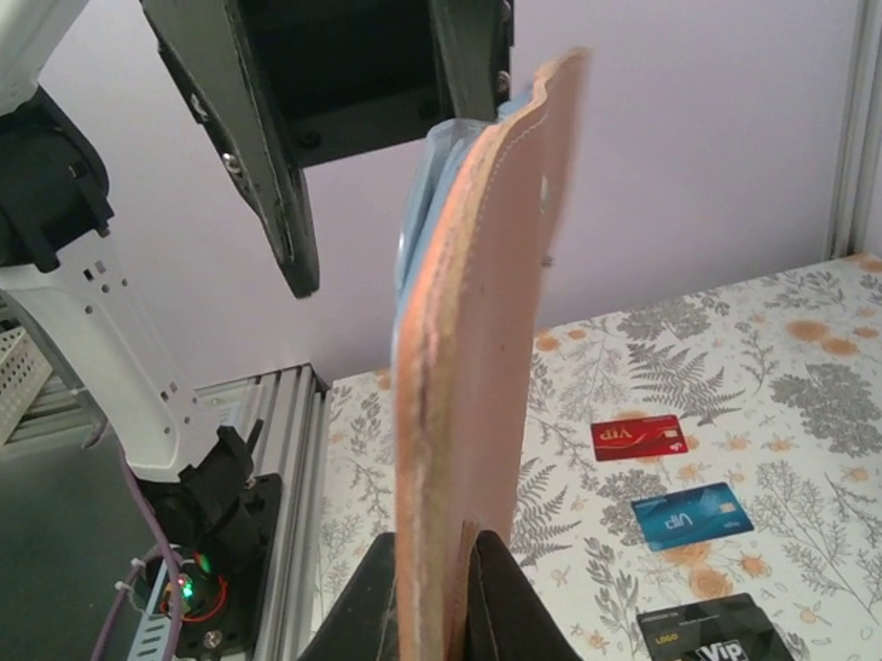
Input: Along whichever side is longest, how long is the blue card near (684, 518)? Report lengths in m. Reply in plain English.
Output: Probably 0.085 m.
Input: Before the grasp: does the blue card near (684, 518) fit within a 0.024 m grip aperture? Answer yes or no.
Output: No
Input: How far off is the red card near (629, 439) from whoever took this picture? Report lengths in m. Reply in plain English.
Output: Looks like 0.602 m.
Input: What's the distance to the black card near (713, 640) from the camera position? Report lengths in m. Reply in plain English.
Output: 0.429 m, roughly.
